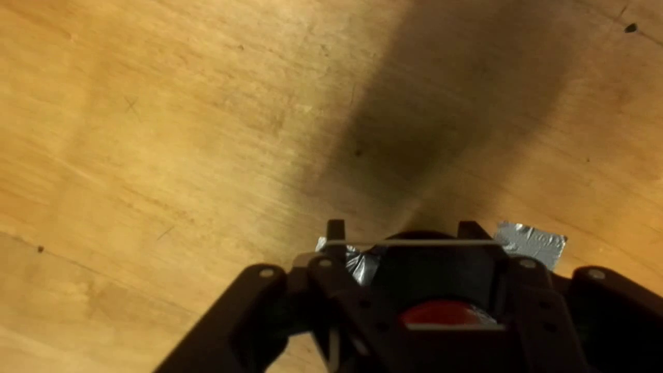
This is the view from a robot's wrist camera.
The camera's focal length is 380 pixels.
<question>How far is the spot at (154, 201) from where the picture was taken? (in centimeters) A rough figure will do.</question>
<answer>26 centimeters.</answer>
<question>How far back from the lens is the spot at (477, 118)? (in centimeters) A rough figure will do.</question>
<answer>24 centimeters.</answer>
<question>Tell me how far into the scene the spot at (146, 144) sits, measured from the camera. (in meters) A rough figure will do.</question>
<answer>0.25 meters.</answer>
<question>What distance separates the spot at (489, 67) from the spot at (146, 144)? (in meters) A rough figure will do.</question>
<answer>0.23 meters.</answer>
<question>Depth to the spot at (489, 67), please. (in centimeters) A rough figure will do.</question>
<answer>24 centimeters.</answer>
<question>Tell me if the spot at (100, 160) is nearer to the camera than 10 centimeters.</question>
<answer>Nope.</answer>
